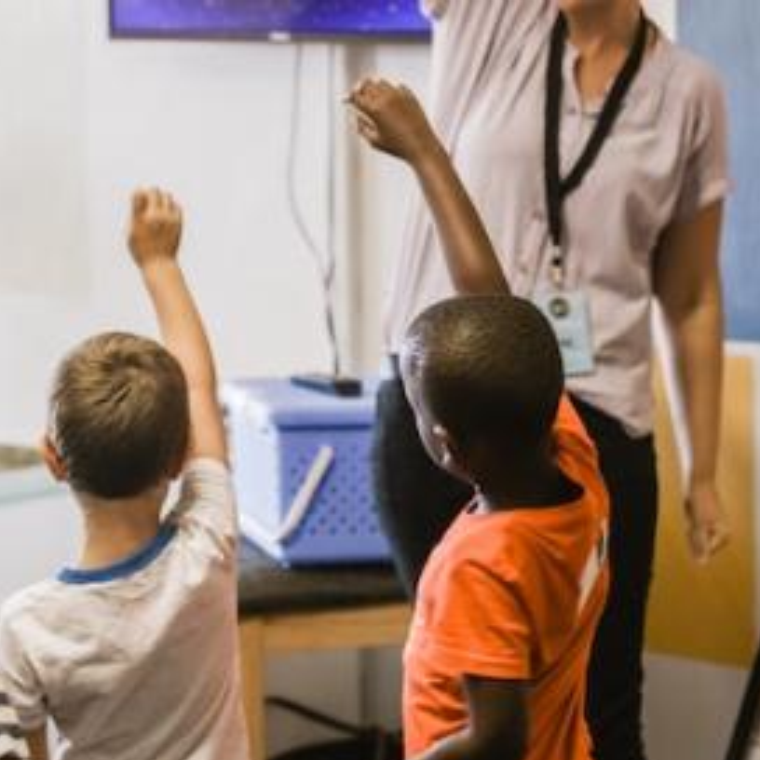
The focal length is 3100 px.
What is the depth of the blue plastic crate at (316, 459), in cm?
445.9
